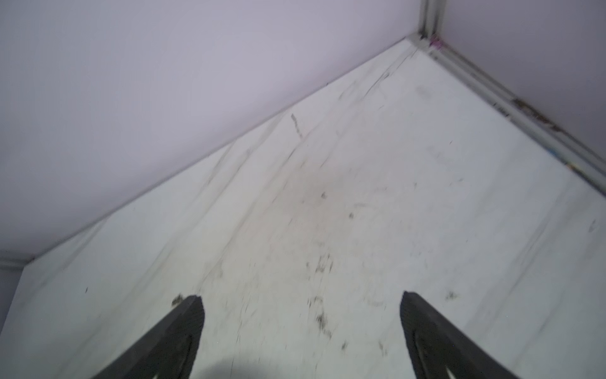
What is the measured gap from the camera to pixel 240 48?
38.5 centimetres

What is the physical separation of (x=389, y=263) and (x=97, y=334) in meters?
0.53

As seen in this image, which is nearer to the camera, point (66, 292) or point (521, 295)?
point (521, 295)

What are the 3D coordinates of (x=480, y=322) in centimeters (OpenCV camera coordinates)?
(19.3, 13.9, 22.6)

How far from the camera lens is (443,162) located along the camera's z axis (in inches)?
12.15

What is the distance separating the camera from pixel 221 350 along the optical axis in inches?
12.09

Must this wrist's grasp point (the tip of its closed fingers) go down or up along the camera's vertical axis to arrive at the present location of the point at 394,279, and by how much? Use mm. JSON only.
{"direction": "down", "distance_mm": 64}

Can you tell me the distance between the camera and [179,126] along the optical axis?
459 millimetres

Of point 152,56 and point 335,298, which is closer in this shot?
point 335,298

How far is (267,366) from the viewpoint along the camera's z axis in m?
0.28

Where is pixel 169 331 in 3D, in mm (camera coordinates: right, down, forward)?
(-45, 48, 73)

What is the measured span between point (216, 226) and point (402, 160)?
0.34 metres

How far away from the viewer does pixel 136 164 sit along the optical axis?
496 millimetres

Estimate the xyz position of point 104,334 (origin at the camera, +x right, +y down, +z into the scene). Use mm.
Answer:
(-357, 260, 389)

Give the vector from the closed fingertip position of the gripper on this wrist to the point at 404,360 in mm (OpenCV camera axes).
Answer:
(117, 133, 140)

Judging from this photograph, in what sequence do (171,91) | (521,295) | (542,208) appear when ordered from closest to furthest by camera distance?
1. (521,295)
2. (542,208)
3. (171,91)

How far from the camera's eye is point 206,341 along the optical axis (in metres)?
0.32

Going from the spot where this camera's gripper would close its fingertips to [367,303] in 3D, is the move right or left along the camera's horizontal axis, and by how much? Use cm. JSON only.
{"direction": "right", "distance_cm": 8.7}

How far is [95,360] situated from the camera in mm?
374

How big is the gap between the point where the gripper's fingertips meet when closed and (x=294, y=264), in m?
0.24

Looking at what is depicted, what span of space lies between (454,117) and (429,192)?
0.412 ft

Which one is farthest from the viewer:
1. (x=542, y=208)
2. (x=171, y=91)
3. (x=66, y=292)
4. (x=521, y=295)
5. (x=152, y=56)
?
(x=66, y=292)

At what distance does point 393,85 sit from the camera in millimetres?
397

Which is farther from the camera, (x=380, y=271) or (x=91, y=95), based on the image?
(x=91, y=95)

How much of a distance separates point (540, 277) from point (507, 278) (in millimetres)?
28

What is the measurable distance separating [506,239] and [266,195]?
33.7cm

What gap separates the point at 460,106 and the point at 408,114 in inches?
2.94
